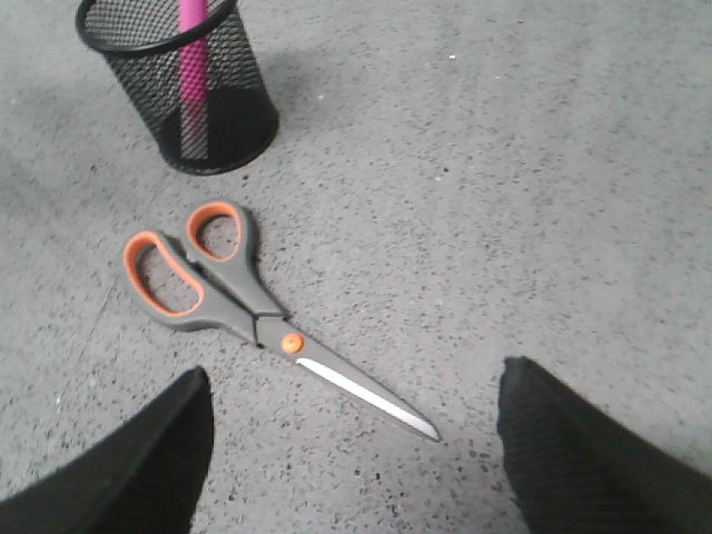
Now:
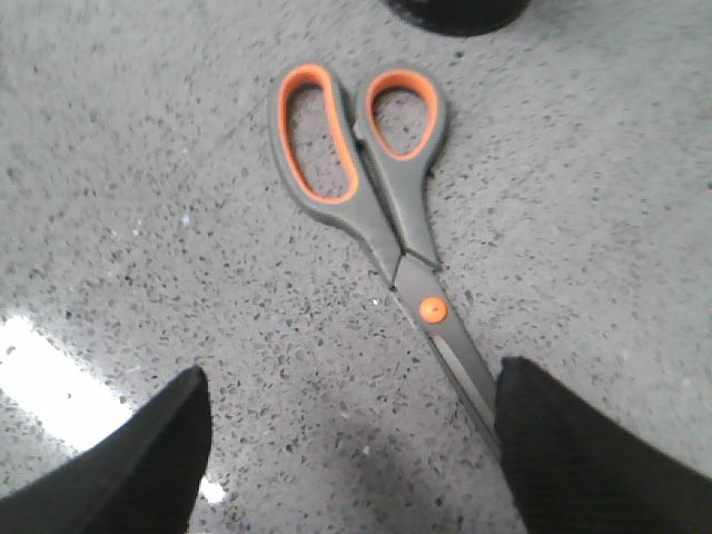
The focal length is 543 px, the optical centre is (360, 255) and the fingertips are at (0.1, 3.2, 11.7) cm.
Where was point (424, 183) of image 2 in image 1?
[252, 266]
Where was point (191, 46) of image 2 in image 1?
[55, 265]
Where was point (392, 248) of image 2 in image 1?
[245, 318]
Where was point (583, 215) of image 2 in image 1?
[371, 231]
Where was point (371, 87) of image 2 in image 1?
[187, 225]
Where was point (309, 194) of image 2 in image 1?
[173, 315]
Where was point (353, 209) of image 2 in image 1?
[207, 309]
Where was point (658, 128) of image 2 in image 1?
[396, 154]
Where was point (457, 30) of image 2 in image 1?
[238, 163]
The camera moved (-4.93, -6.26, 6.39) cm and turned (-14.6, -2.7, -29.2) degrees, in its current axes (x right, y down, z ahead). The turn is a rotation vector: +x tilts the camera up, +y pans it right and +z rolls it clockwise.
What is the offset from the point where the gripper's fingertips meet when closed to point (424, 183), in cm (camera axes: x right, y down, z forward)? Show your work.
In image 1: (252, 266)
Lens distortion: small
Corrected for the turn = (252, 266) rotated by (14.6, 2.7, 29.2) degrees = (318, 82)
Parallax in x = 318 - 424 = -106 px
Pixels from centre = 318 - 360 = -42 px
Depth = (focal length * move right - pixels from centre * move ahead) / parallax = (543 * (-4.93) - (-42) * 6.39) / (-106) = (-2676.99 - (-268.38)) / (-106) = -2408.61 / (-106) = 22.7 cm
Right of the camera = (x - centre x) * depth / focal length = (424 - 360) * 22.7 / 543 = 2.7 cm
Down from the camera = (y - centre y) * depth / focal length = (183 - 255) * 22.7 / 543 = -3.0 cm
Offset = (right, down, depth) - fingertips = (2.7, -3.0, 22.7) - (0.1, 3.2, 11.7) = (2.6, -6.2, 11.0) cm
Would closing now pinch that exact spot? no
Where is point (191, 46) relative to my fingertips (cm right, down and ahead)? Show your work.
In image 1: (55, 265)
Lens distortion: small
Corrected for the turn = (55, 265) rotated by (14.6, 2.7, 29.2) degrees = (139, -21)
Parallax in y = -21 - 46 = -67 px
Pixels from centre = -21 - 255 = -276 px
Depth = (focal length * move down - pixels from centre * move ahead) / parallax = (543 * (-6.26) - (-276) * 6.39) / (-67) = (-3399.18 - (-1763.64)) / (-67) = -1635.54 / (-67) = 24.4 cm
Right of the camera ~ -7.5 cm
Down from the camera ~ -9.3 cm
Offset = (right, down, depth) - fingertips = (-7.5, -9.3, 24.4) - (0.1, 3.2, 11.7) = (-7.6, -12.5, 12.7) cm
Would closing now pinch that exact spot? no
